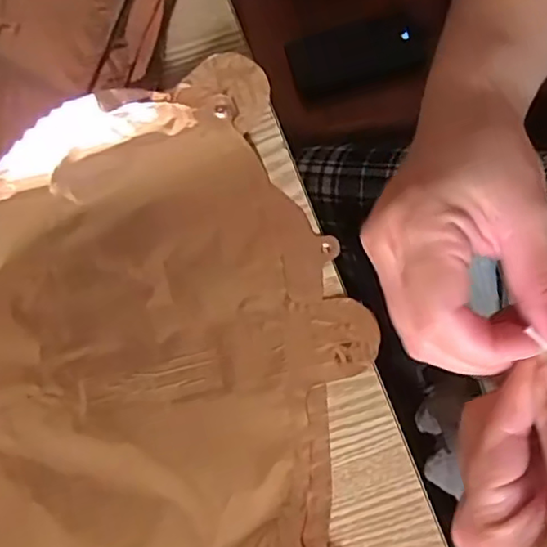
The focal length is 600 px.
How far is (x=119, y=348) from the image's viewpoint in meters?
0.324

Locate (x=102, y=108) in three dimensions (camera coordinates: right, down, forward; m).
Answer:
(-0.082, -0.084, 0.340)

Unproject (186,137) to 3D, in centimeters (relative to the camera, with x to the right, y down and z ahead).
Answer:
(-4.1, -7.1, 33.8)

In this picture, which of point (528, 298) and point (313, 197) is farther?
point (313, 197)

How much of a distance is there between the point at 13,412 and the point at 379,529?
18.6cm

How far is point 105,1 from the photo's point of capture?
15.41 inches

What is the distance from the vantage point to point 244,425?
0.983 feet

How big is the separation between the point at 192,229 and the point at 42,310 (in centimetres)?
8.4

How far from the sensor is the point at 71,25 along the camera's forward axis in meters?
0.393

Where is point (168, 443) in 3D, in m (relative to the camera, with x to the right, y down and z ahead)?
(-0.046, 0.081, 0.306)

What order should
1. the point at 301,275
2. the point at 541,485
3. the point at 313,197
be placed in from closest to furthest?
the point at 541,485, the point at 301,275, the point at 313,197

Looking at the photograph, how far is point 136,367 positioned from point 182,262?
56 millimetres

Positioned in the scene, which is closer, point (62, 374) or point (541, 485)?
point (541, 485)

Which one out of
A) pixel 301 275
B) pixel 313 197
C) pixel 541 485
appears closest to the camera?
pixel 541 485

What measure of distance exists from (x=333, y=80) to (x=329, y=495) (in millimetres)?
567

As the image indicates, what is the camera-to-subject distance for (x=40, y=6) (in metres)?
0.404

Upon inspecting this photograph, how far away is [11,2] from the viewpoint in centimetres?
41.0

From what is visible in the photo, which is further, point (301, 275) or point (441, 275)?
point (301, 275)

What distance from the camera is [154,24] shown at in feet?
1.244

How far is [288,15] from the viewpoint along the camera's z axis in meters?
0.731

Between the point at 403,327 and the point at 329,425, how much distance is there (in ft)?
0.296

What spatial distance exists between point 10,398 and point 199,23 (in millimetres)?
228

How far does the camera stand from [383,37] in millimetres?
733
